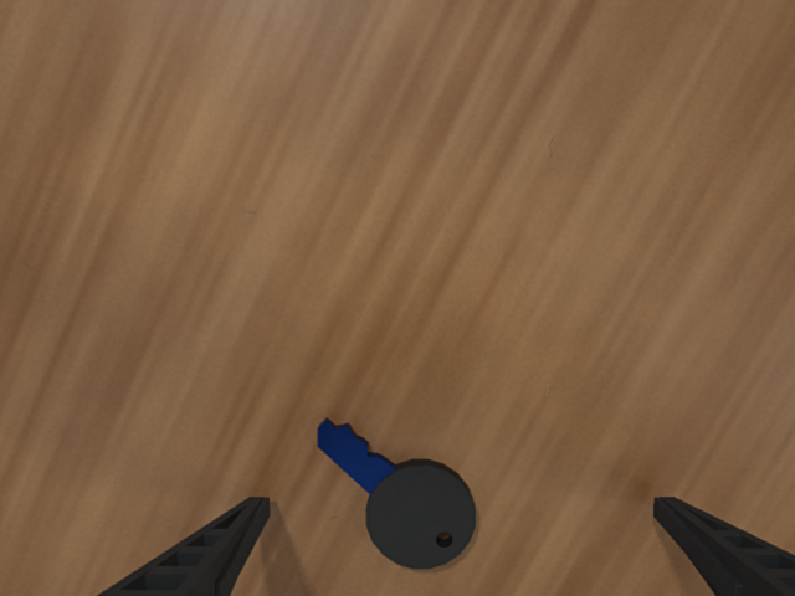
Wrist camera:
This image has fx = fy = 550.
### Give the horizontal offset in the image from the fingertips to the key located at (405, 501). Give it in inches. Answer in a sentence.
Centering the tool tip on the key located at (405, 501) calls for a sideways translation of 0.5 inches left.

